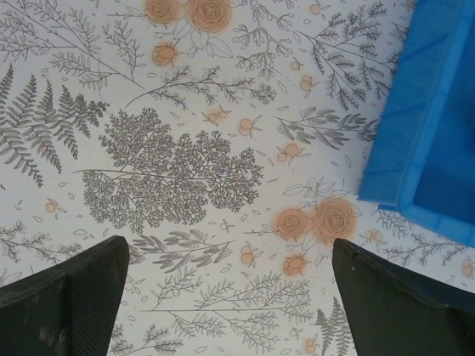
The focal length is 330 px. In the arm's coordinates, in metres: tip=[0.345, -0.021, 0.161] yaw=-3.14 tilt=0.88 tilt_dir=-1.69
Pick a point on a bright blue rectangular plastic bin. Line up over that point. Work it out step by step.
Bright blue rectangular plastic bin: at (442, 172)
Going straight down, the gripper lands at: (206, 224)
Error right in the picture: about 0.227 m
Error up in the picture: about 0.050 m
Picture right, in the arm's axes = (cos(yaw), sin(yaw)) = (cos(-3.14), sin(-3.14)) = (-1.000, -0.002)
Picture up, in the arm's axes = (-sin(yaw), cos(yaw)) = (0.002, -1.000)
Move = error right * picture right + error up * picture up = 0.227 * (-1.000, -0.002) + 0.050 * (0.002, -1.000) = (-0.227, -0.050) m
New position = tip + move = (0.345, -0.021) + (-0.227, -0.050) = (0.118, -0.071) m
Length of the move = sqrt((-0.227)^2 + (-0.050)^2) = 0.232 m
Lined up to begin with (within 0.02 m)? 0.232 >= 0.02, so no
